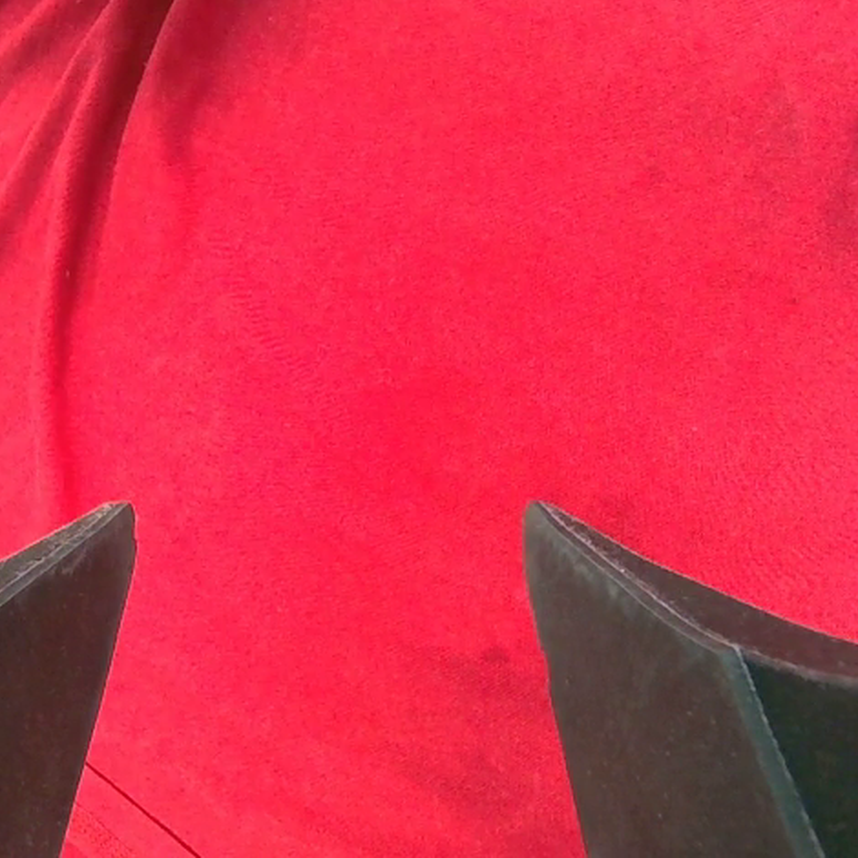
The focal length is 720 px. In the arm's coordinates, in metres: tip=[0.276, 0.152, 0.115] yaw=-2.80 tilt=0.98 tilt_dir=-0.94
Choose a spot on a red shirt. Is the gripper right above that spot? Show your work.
Red shirt: pixel (329, 274)
Where the gripper would land: (442, 498)
Offset right in the picture ~ -0.040 m
Offset up in the picture ~ 0.079 m
Picture right, in the arm's axes = (cos(yaw), sin(yaw)) = (cos(-2.80), sin(-2.80)) = (-0.942, -0.335)
Picture up, in the arm's axes = (-sin(yaw), cos(yaw)) = (0.335, -0.942)
Move = offset right * picture right + offset up * picture up = -0.040 * (-0.942, -0.335) + 0.079 * (0.335, -0.942) = (0.064, -0.061) m
Target = tip + move = (0.276, 0.152) + (0.064, -0.061) = (0.340, 0.091) m
Length of the move = sqrt(0.064**2 + (-0.061)**2) = 0.088 m
Lined up (within 0.02 m)? 0.088 >= 0.02, so no
